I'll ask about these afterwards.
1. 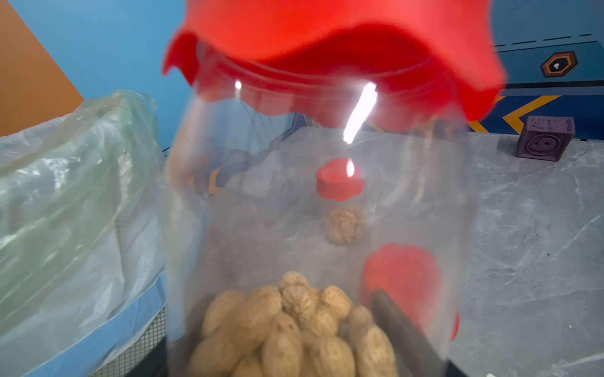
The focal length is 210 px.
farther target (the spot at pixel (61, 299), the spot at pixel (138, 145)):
The spot at pixel (138, 145)
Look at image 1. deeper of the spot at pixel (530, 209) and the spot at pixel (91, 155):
The spot at pixel (530, 209)
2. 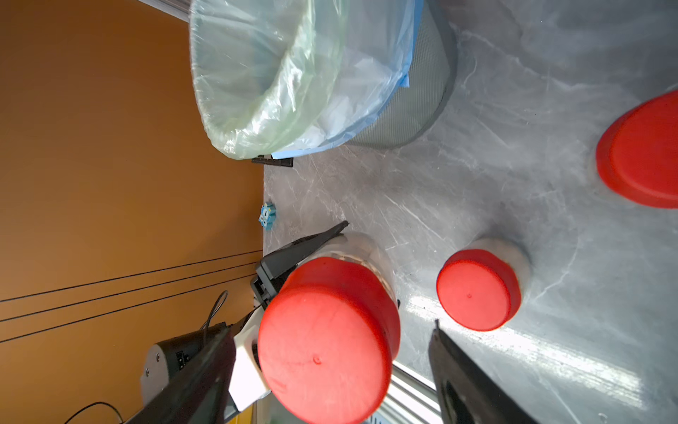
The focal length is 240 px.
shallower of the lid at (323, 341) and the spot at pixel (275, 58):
The lid at (323, 341)
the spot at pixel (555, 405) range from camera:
286 millimeters
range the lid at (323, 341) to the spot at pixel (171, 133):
690 millimeters
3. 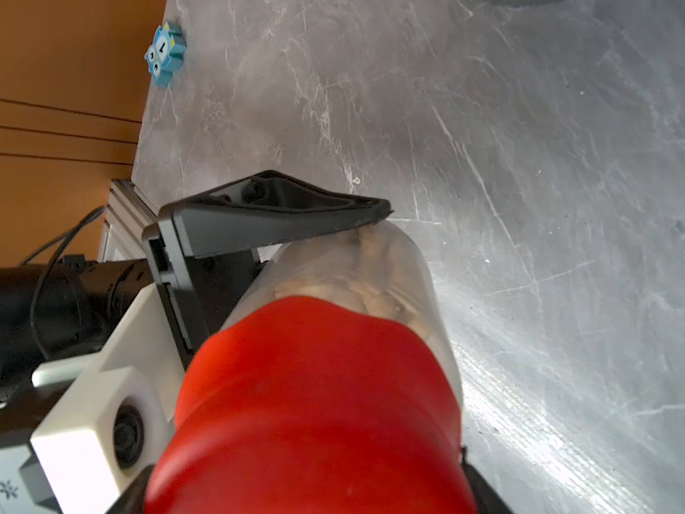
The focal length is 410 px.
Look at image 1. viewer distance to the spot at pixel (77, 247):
111 millimeters
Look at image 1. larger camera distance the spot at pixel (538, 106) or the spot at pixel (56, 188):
The spot at pixel (538, 106)
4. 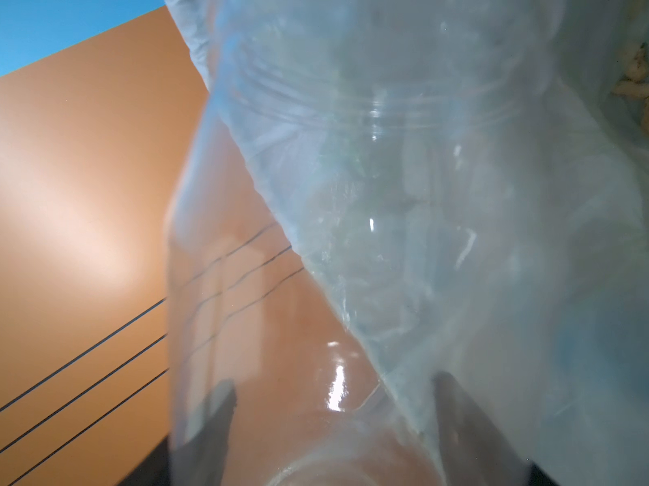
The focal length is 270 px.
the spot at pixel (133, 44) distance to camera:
227 millimeters
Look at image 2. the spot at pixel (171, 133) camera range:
608 millimeters
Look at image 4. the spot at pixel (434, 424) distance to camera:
147 millimeters
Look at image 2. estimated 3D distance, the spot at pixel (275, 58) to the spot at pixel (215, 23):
87 millimeters
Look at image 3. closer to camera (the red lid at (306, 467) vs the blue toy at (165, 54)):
The red lid
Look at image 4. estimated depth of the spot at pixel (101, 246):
266 millimeters
